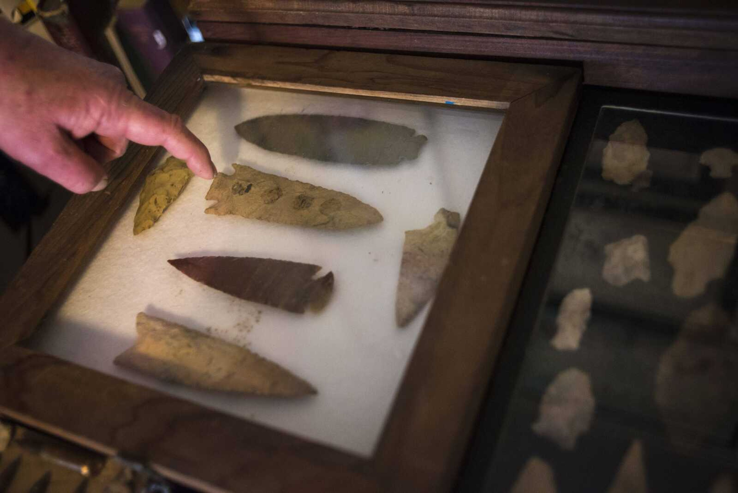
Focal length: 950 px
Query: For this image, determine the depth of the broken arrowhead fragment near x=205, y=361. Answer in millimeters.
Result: Roughly 471 millimeters.
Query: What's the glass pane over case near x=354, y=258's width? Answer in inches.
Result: Roughly 7.9 inches.
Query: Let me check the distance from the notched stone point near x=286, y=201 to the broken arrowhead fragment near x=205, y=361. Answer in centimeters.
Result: Roughly 10.9 centimeters.
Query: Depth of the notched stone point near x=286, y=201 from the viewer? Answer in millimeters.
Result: Roughly 534 millimeters.
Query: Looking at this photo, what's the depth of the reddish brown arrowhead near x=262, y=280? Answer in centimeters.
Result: Roughly 49.8 centimeters.
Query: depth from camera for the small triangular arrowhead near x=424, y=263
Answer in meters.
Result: Roughly 0.483 meters.
